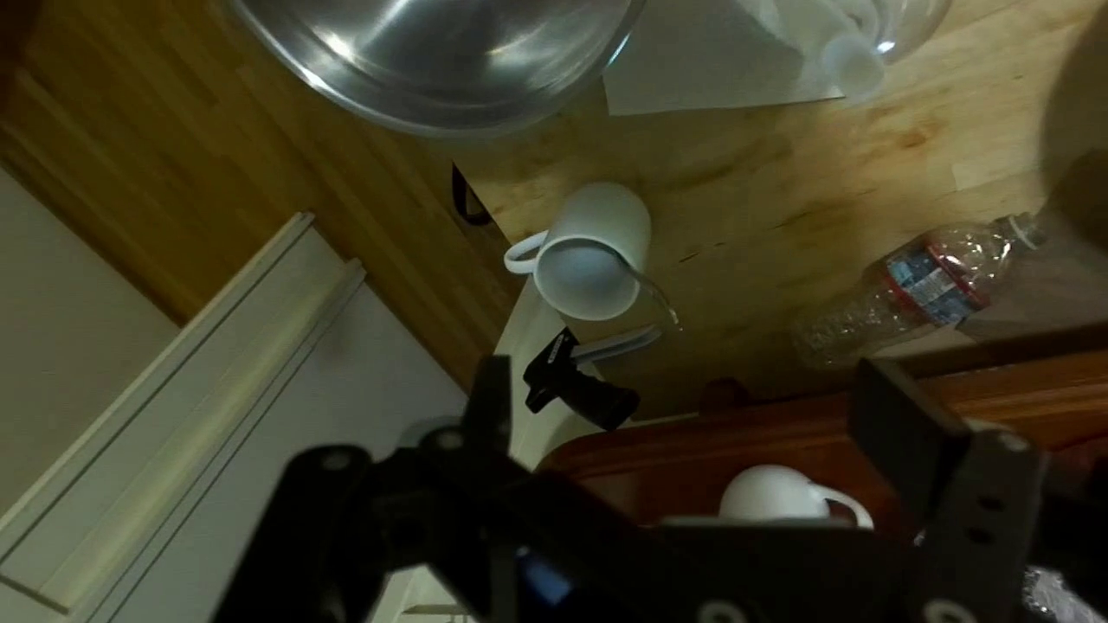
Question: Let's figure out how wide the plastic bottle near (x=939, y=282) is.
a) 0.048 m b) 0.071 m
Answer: b

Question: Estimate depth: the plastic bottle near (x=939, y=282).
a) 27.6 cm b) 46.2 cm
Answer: b

